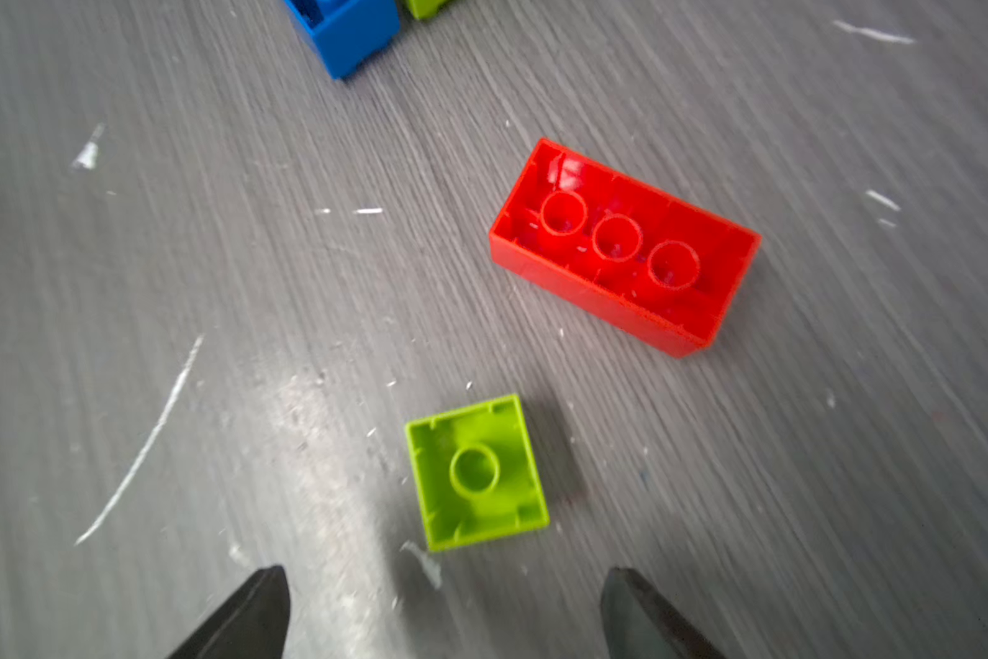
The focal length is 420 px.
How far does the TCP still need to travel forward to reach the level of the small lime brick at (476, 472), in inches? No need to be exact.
Approx. 1 in

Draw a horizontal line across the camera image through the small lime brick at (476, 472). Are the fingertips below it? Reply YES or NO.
YES

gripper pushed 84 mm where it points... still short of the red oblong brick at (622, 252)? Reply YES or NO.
NO

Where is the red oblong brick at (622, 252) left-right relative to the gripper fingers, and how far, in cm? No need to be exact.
Right 5 cm

